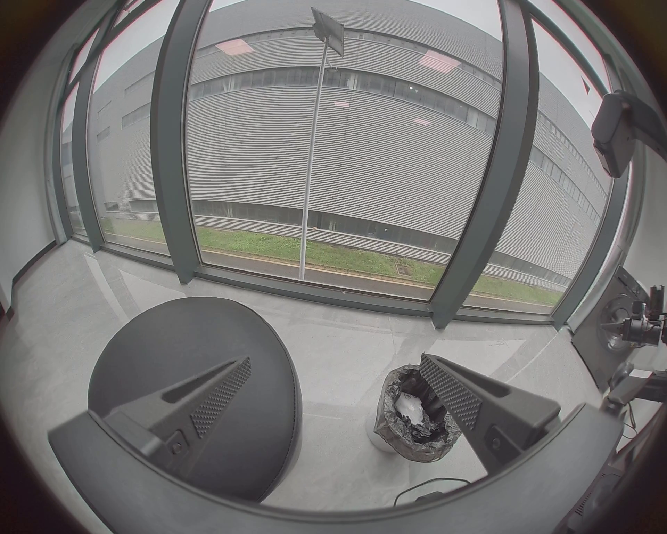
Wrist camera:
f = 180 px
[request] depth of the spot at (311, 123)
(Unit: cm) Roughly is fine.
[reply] 53 centimetres
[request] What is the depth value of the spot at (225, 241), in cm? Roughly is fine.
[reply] 80 centimetres
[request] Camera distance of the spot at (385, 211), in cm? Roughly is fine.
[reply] 71 centimetres
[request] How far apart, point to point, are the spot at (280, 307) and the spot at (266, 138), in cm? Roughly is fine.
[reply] 72 centimetres
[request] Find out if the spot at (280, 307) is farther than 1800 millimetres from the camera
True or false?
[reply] false
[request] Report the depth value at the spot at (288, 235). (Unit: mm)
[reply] 781 millimetres
